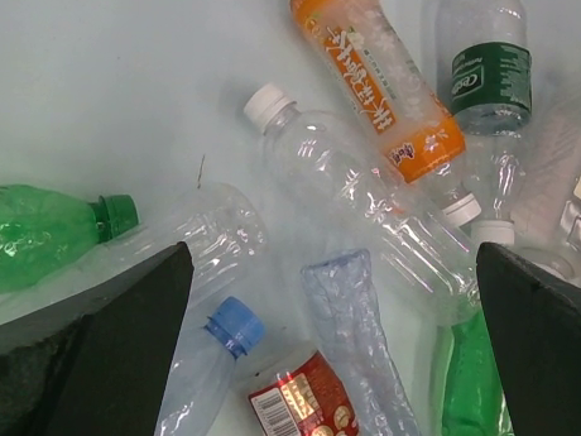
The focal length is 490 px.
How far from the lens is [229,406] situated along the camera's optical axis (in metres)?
0.324

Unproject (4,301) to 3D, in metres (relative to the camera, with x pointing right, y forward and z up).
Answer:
(-0.161, 0.296, -0.047)

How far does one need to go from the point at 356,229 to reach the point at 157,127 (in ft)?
0.514

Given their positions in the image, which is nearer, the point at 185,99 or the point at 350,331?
the point at 350,331

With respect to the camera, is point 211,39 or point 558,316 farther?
point 211,39

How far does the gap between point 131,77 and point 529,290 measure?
32.4 cm

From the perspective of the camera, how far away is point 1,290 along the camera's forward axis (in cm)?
28.9

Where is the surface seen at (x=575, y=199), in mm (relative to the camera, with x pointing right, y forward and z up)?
(206, 338, 13)

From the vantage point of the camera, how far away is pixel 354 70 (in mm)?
351

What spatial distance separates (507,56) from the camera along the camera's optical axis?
368 mm

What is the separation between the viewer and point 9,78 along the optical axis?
0.336 m

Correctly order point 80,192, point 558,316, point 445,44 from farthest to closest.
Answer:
point 445,44, point 80,192, point 558,316

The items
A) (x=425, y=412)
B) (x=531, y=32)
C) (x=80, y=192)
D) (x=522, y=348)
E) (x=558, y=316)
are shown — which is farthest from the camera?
(x=531, y=32)

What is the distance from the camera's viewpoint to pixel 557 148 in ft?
1.191

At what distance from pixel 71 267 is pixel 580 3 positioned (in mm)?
547

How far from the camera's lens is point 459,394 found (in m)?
0.342

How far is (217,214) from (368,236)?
0.337 ft

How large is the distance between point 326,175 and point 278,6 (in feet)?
0.523

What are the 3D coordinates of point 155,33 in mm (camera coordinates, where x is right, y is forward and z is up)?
(-98, 367, 136)

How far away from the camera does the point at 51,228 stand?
0.290 metres

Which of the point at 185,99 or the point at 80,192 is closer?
the point at 80,192

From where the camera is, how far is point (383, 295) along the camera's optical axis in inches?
14.50

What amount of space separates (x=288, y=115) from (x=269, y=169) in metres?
0.046
